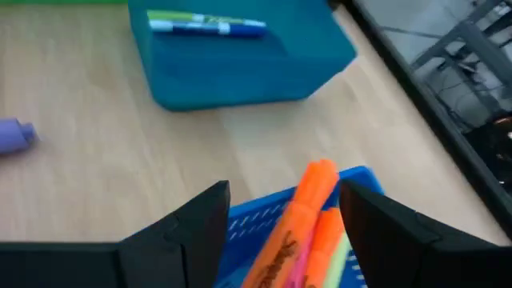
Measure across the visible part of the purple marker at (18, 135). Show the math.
True size ≈ 1.7 cm
Opposite edges: (18, 121), (18, 150)
Size in pixels = 150 - 121 = 29 px
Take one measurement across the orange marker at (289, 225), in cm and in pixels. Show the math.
True size ≈ 1.7 cm
Opposite edges: (279, 220), (307, 235)
Size in pixels = sqrt((307 - 279)^2 + (235 - 220)^2) = 32 px
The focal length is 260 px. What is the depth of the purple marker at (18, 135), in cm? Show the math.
Depth = focal length * true size / size in pixels = 260 * 1.7 / 29 = 15.2 cm
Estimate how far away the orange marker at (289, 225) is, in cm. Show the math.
Depth = focal length * true size / size in pixels = 260 * 1.7 / 32 = 13.8 cm
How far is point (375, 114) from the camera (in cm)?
32.3
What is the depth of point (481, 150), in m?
1.36
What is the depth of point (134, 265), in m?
0.04
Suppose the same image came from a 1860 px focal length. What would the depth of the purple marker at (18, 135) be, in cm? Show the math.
Depth = focal length * true size / size in pixels = 1860 * 1.7 / 29 = 109.0 cm
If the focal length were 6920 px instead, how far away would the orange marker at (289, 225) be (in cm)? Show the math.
Depth = focal length * true size / size in pixels = 6920 * 1.7 / 32 = 367.6 cm
